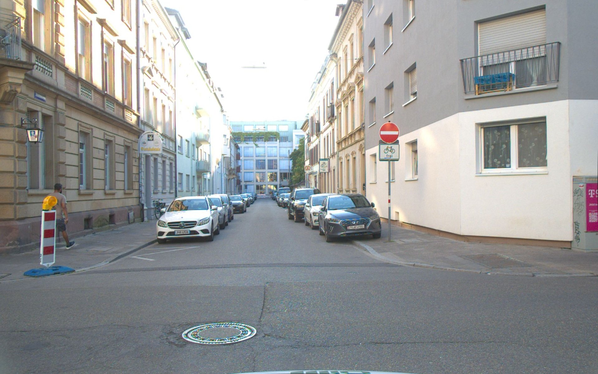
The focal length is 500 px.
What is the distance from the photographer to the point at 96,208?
19218 mm

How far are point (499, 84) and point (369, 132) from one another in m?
12.9

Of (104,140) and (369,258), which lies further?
(104,140)

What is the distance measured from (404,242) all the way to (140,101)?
17144 millimetres

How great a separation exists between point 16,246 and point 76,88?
256 inches

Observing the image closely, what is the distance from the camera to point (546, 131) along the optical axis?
12.7 meters

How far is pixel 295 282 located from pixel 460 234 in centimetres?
734

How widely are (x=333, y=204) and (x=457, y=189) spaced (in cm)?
514

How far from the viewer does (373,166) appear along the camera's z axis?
25632 mm

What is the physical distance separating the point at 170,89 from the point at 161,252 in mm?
23018

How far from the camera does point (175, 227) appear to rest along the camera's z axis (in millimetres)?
16281

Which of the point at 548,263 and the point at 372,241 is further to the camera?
the point at 372,241

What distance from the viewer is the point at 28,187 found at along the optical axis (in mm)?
13614

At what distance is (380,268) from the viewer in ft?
33.3

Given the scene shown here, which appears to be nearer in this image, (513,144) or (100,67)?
(513,144)

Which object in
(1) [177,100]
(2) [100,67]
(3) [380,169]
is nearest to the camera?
(2) [100,67]

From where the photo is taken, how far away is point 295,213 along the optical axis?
2760 cm

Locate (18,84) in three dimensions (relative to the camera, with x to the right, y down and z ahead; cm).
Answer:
(-687, -229, 1212)

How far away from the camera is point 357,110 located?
29.5 meters

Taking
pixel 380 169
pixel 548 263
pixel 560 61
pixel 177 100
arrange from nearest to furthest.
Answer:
pixel 548 263, pixel 560 61, pixel 380 169, pixel 177 100

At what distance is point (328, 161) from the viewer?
1688 inches

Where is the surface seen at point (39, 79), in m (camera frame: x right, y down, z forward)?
(-7.28, -2.74, 13.84)

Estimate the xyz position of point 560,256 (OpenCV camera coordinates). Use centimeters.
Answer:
(555, 150, 1088)
